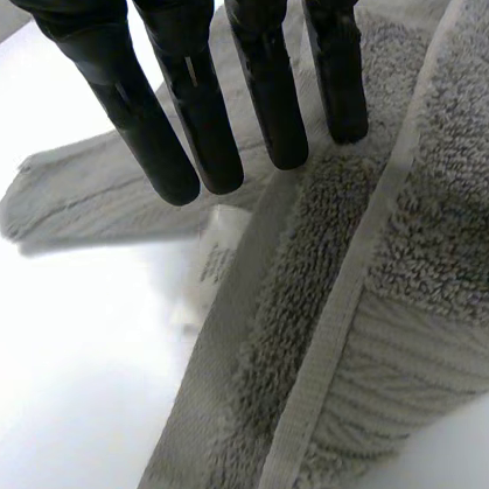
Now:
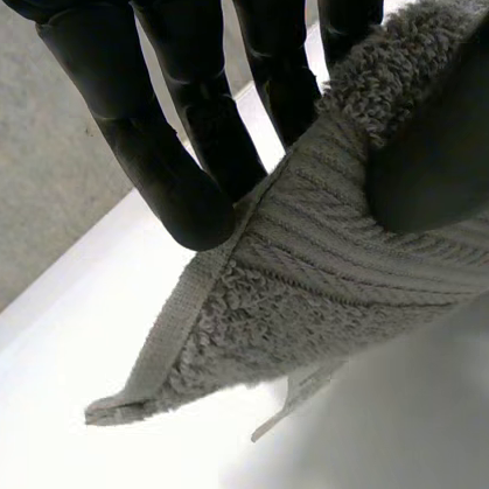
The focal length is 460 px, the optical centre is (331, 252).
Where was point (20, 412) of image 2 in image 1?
out of view
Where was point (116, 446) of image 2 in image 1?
out of view
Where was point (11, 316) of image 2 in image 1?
out of view
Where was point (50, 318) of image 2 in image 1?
out of view
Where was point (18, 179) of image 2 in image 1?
out of view
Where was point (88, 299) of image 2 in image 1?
out of view
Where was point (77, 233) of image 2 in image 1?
out of view
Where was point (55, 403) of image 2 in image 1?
out of view
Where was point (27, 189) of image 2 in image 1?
out of view
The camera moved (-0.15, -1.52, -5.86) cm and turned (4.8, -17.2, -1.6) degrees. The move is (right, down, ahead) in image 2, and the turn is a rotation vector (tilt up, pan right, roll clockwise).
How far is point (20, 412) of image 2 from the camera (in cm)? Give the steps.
Same point in image 1: out of view, so can't triangulate
Depth by eye ≈ 39.4 cm
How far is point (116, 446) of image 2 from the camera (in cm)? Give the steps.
Same point in image 1: out of view, so can't triangulate
Depth by eye ≈ 31.1 cm
